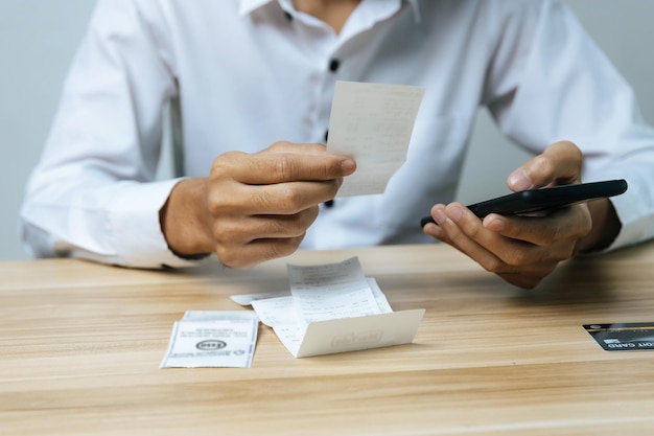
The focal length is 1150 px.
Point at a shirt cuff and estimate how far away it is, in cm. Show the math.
Location: (143, 227)
Endpoints: (133, 184), (153, 267)
Span in pixels = √((153 − 133)² + (267 − 184)²) = 85 px
Physical span ≈ 7.0 cm
Distance from the camera = focal length × physical span ÷ span in pixels = 1150 × 7.0 ÷ 85 = 94.7 cm
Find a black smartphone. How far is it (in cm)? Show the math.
Location: (543, 198)
Endpoints: (420, 221), (625, 185)
Span in pixels = √((625 − 420)² + (221 − 185)²) = 208 px
Physical span ≈ 14.2 cm
Distance from the camera = focal length × physical span ÷ span in pixels = 1150 × 14.2 ÷ 208 = 78.5 cm
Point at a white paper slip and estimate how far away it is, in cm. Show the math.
Location: (359, 333)
Endpoints: (292, 351), (419, 322)
Span in pixels = √((419 − 292)² + (351 − 322)²) = 130 px
Physical span ≈ 8.7 cm
Distance from the camera = focal length × physical span ÷ span in pixels = 1150 × 8.7 ÷ 130 = 77.0 cm
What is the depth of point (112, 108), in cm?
108.3
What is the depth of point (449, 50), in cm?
117.1
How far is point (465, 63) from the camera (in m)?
1.191
